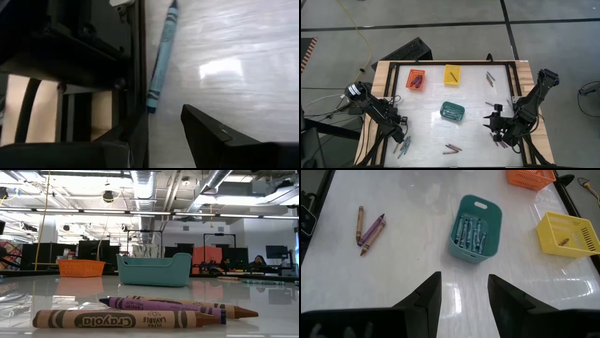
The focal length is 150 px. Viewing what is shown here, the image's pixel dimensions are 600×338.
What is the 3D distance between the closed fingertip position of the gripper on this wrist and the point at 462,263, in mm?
241

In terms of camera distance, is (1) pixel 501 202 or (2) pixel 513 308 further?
(1) pixel 501 202

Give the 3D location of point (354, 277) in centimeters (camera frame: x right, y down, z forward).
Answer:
(-18.4, 4.4, 28.2)

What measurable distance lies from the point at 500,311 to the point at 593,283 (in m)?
0.51

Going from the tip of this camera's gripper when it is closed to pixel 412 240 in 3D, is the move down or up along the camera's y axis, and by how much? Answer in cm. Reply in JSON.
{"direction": "up", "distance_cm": 5.1}

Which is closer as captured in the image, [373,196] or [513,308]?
[513,308]

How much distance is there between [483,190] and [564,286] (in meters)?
0.36

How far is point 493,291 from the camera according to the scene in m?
0.09

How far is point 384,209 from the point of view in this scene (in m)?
0.36

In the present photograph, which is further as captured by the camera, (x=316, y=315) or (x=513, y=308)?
(x=513, y=308)

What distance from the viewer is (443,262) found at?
13.35 inches

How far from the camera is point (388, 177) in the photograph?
1.315 feet

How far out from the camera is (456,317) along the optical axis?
0.30m

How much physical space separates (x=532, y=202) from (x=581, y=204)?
7.494 feet

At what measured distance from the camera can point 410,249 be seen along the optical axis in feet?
1.09

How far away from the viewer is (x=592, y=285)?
0.42 meters

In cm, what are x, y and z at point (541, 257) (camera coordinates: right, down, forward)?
(25.0, 0.8, 41.6)

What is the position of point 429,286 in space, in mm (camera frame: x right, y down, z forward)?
(-12, 17, 80)

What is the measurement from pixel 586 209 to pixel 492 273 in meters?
2.59

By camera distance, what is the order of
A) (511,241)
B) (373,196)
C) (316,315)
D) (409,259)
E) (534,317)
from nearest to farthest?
(316,315) → (534,317) → (409,259) → (373,196) → (511,241)

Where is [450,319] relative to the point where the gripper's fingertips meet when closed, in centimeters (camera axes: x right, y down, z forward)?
(-1.3, 10.9, 18.3)

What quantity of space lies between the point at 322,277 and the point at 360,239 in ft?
0.31

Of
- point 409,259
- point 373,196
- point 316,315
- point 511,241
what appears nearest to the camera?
point 316,315

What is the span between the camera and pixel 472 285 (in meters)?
0.33

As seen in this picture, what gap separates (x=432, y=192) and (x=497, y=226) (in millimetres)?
201

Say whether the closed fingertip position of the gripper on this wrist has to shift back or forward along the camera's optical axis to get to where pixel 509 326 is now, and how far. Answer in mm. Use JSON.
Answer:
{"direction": "back", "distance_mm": 35}

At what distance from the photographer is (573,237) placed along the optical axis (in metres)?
0.47
